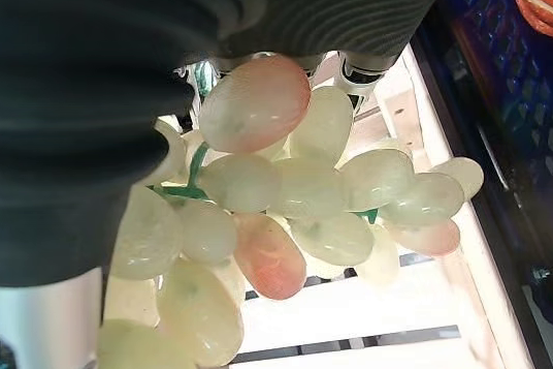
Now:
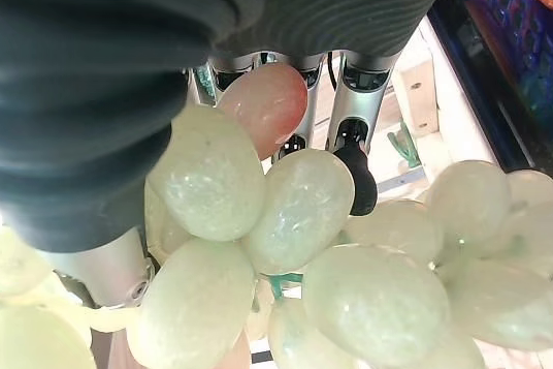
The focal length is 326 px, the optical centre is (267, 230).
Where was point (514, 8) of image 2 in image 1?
[502, 31]
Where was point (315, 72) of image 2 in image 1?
on the gripper
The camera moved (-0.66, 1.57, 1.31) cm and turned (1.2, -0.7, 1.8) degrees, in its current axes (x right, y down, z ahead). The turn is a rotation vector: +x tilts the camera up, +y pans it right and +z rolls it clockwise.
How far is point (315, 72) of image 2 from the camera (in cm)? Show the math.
In image 1: it moves with the camera, so can't triangulate
Depth ~ 11.1 cm
